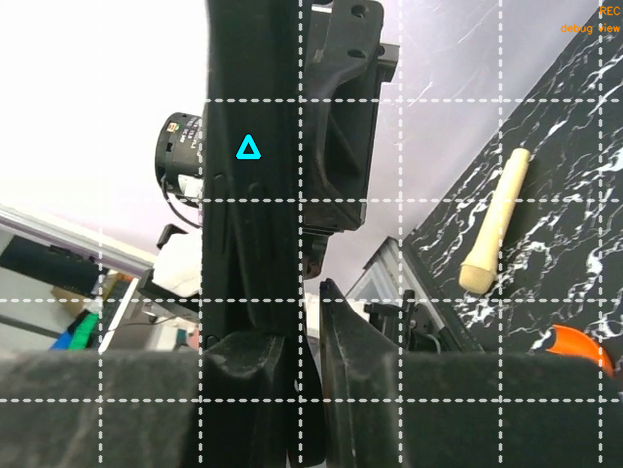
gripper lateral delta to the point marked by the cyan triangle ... Left 0.4 inches
